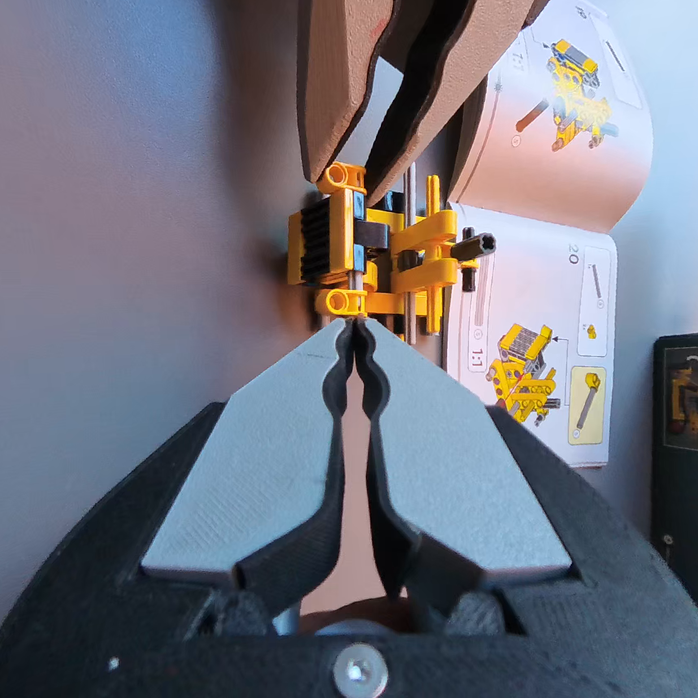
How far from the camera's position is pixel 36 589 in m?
0.061

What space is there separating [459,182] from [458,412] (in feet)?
0.438

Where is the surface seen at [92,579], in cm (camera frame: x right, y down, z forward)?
(-3.5, 3.2, 6.3)

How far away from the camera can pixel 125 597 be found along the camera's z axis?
0.060 meters

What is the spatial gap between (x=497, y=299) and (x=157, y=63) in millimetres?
158

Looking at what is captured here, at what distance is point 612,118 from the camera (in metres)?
0.207

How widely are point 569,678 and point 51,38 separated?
0.657ft

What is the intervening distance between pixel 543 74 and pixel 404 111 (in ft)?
0.317

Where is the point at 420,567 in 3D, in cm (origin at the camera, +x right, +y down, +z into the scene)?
(1.1, 3.4, 6.9)

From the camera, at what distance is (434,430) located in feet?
0.289

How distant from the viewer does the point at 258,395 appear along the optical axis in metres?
0.098

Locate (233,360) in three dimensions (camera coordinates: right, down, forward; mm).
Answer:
(-41, 5, 163)

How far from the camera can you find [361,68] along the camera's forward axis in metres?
0.118

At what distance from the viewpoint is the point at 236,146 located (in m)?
0.166

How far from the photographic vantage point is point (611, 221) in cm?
23.1

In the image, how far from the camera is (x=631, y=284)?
0.807ft
